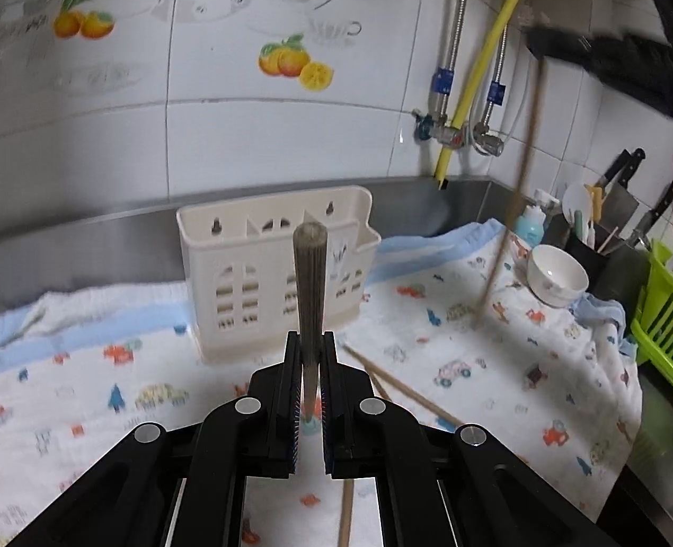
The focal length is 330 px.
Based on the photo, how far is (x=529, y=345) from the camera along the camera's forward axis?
0.396 metres

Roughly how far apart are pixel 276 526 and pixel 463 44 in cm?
67.0

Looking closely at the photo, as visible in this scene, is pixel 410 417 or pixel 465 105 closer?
pixel 410 417

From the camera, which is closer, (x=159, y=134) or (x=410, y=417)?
(x=410, y=417)

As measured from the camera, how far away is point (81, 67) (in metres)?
0.190

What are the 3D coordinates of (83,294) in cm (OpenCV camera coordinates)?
(-27.4, 2.7, 27.8)

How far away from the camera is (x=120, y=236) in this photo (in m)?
0.290

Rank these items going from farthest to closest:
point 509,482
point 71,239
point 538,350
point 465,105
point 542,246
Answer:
point 542,246, point 465,105, point 538,350, point 71,239, point 509,482

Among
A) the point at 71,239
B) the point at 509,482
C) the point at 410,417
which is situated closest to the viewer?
the point at 509,482

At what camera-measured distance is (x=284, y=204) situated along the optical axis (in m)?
0.308

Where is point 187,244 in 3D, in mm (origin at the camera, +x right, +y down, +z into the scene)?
(-105, -20, 215)

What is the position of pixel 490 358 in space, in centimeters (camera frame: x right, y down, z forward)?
(19.5, 10.7, 36.9)

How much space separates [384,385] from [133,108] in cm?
38.0

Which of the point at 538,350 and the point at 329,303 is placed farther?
the point at 538,350

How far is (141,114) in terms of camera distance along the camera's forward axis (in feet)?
0.848

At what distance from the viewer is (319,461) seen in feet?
0.785

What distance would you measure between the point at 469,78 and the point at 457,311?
0.402m

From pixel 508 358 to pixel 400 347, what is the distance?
0.502 ft

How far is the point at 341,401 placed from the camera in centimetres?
8.5

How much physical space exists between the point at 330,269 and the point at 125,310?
0.233m

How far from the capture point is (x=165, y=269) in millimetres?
343

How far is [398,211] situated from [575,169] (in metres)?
0.395

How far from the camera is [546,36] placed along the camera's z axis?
0.410ft
